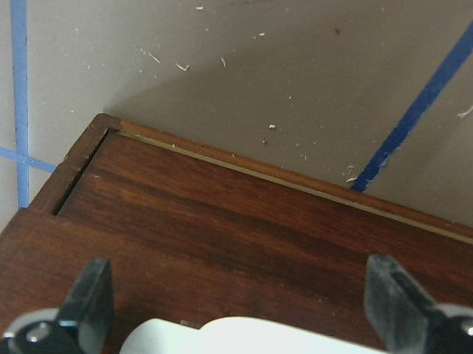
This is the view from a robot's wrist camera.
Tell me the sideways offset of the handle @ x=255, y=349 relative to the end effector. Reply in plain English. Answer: The off-center distance of the handle @ x=255, y=349 from the gripper centerline is 0.3 inches right.
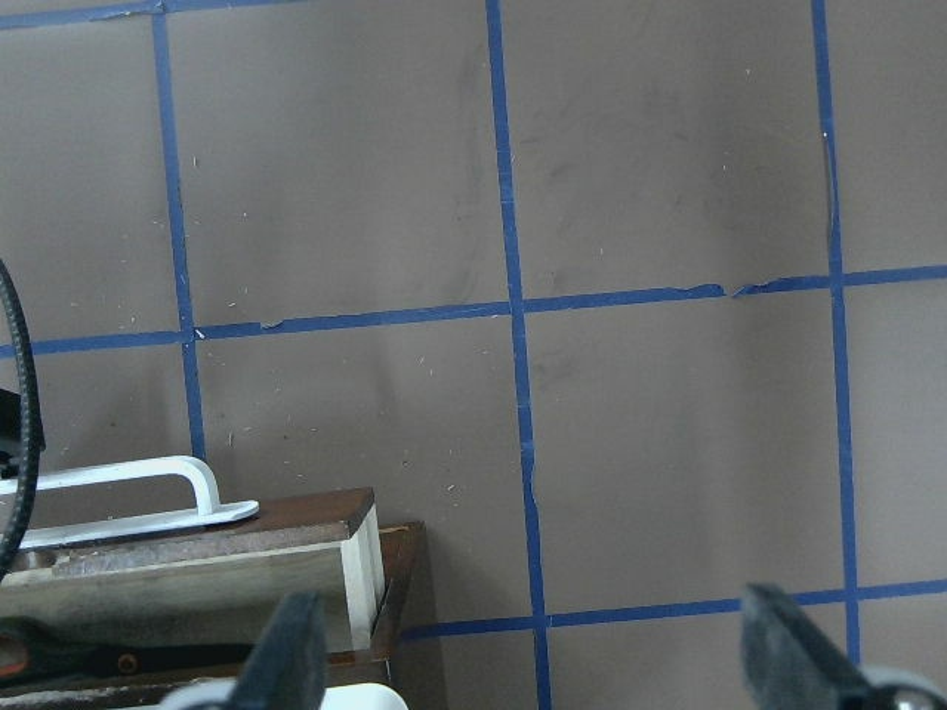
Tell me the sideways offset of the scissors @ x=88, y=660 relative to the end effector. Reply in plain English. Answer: The off-center distance of the scissors @ x=88, y=660 from the gripper centerline is 8.3 inches left.
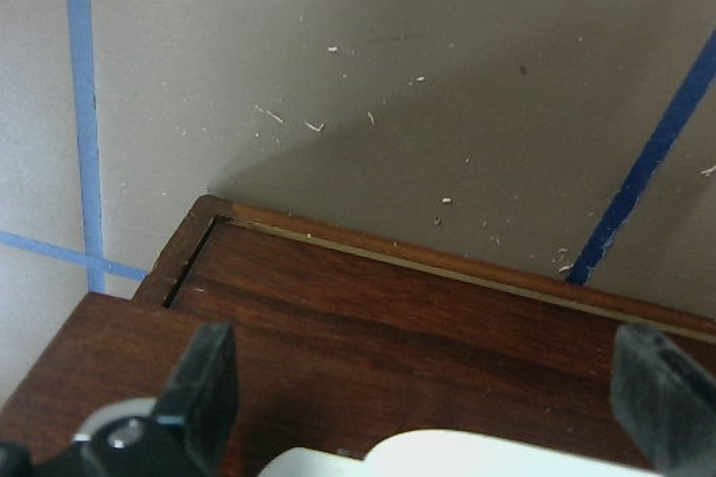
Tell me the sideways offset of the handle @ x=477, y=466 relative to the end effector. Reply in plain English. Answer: The off-center distance of the handle @ x=477, y=466 from the gripper centerline is 0.7 inches right.
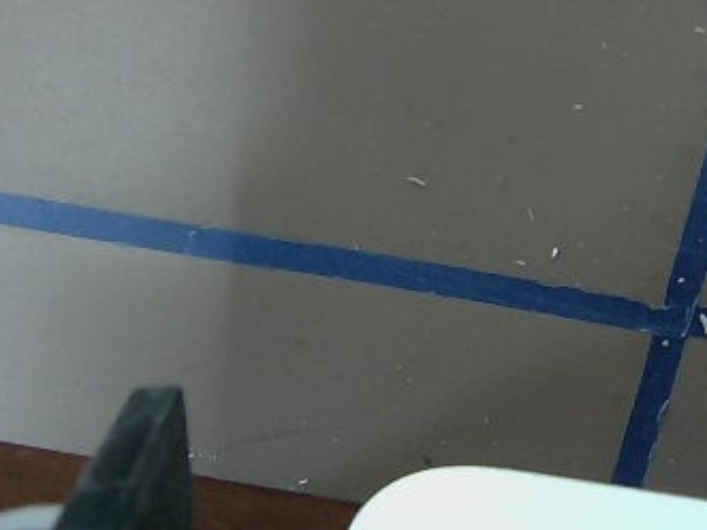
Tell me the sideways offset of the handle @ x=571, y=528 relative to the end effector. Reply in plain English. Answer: The off-center distance of the handle @ x=571, y=528 from the gripper centerline is 0.7 inches right.
